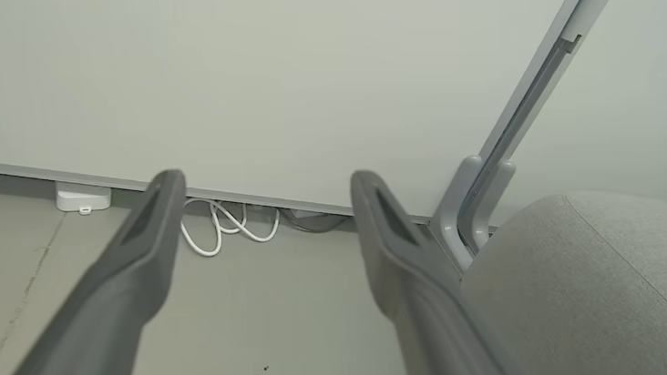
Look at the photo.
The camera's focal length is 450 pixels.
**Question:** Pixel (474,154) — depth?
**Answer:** about 89.6 cm

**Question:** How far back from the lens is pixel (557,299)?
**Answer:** about 56.7 cm

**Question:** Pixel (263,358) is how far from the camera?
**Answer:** about 66.2 cm

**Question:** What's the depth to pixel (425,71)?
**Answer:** about 76.1 cm

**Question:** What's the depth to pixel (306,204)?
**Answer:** about 87.8 cm

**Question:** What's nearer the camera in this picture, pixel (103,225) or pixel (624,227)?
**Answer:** pixel (624,227)

